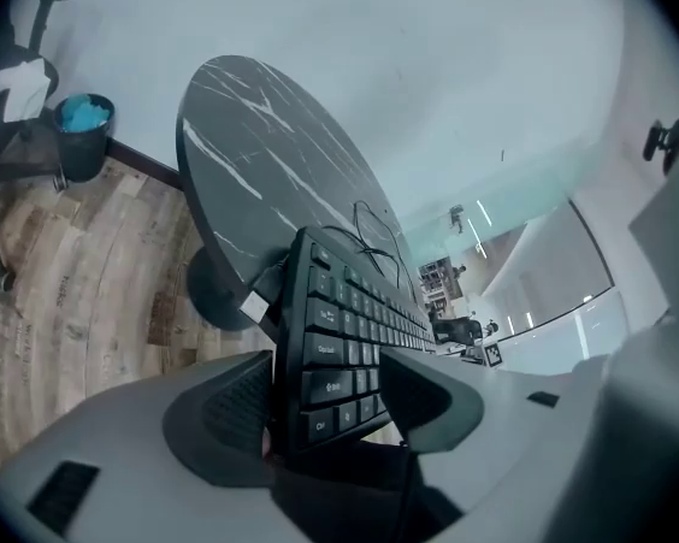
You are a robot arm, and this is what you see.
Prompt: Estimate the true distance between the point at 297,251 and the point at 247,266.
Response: Best guess: 0.032 m.

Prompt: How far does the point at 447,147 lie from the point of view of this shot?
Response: Somewhere near 0.701 m.

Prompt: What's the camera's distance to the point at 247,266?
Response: The camera is 0.099 m from the point at 247,266.

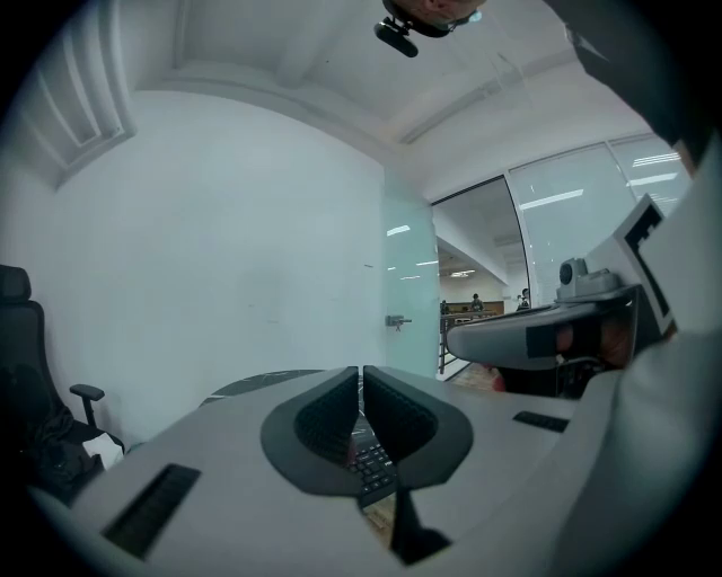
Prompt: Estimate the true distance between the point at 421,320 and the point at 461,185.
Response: Best guess: 1.682 m.

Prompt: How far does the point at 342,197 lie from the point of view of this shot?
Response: Somewhere near 1.247 m.

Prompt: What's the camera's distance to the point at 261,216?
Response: The camera is 0.884 m from the point at 261,216.

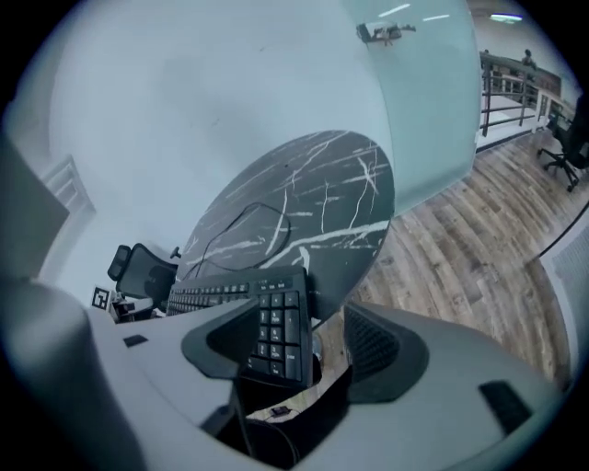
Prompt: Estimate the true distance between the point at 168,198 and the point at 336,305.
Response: Best guess: 1.222 m.

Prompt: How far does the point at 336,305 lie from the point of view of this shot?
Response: Somewhere near 0.145 m.

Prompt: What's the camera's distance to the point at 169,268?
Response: The camera is 1.095 m from the point at 169,268.

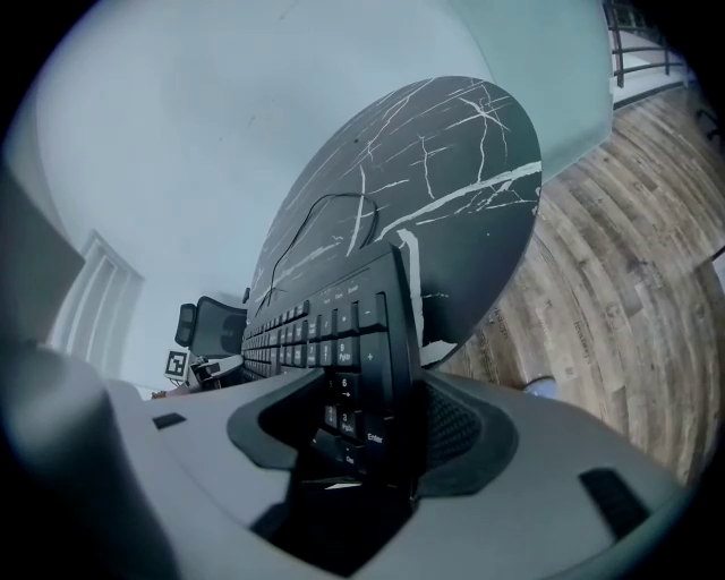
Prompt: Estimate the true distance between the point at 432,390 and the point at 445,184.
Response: Best guess: 0.161 m.

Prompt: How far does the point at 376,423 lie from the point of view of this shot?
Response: Somewhere near 0.081 m.

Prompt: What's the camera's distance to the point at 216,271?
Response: The camera is 1.076 m from the point at 216,271.

